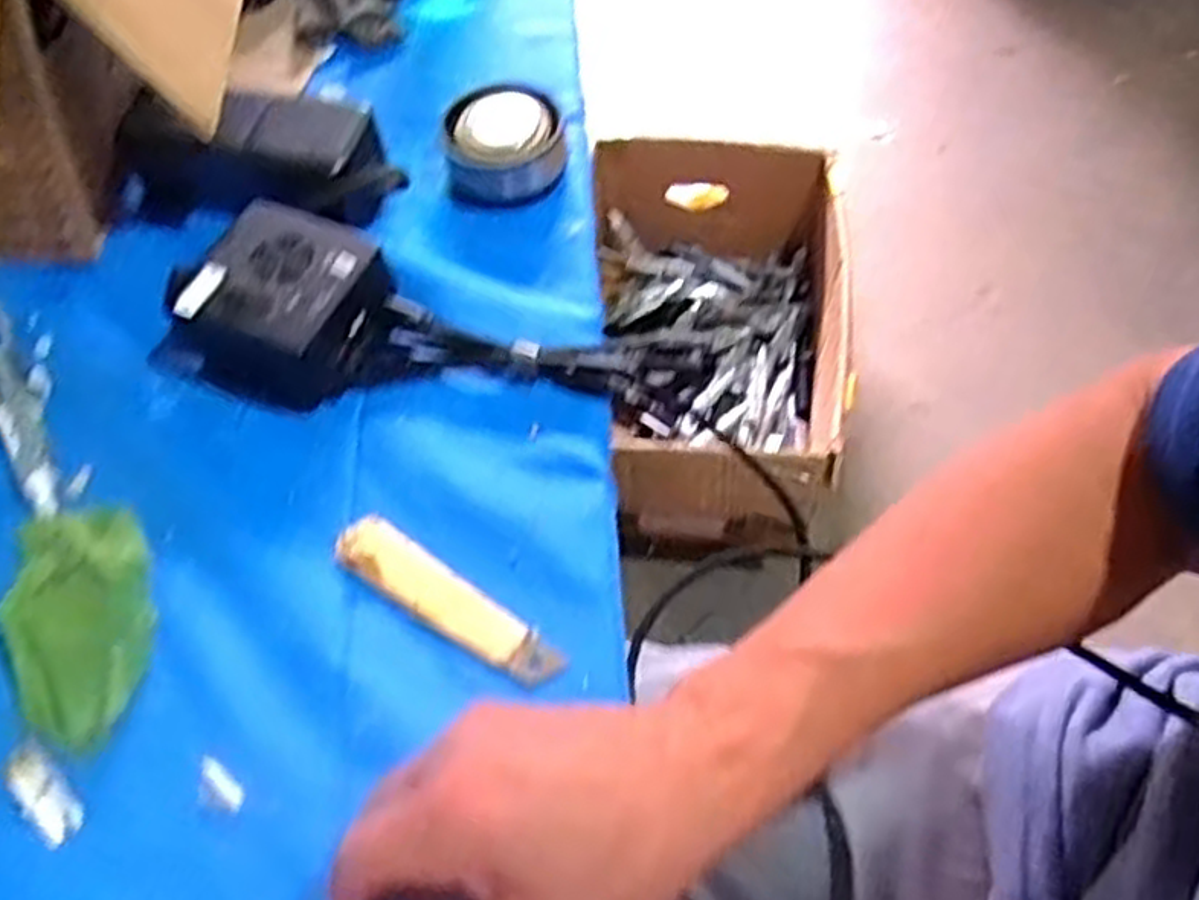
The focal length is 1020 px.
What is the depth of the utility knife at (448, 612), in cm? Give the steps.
Edges: (346, 528), (548, 679)
True size across the view ≈ 10.6 cm
Size in pixels = √((548 − 346)² + (679 − 528)²) = 252 px
Distance = focal length × true size ÷ size in pixels = 1020 × 10.6 ÷ 252 = 42.9 cm
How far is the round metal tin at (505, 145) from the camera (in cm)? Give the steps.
Edges: (443, 145), (566, 145)
True size across the view ≈ 6.9 cm
Size in pixels = 566 − 443 = 123 px
Distance = focal length × true size ÷ size in pixels = 1020 × 6.9 ÷ 123 = 57.2 cm
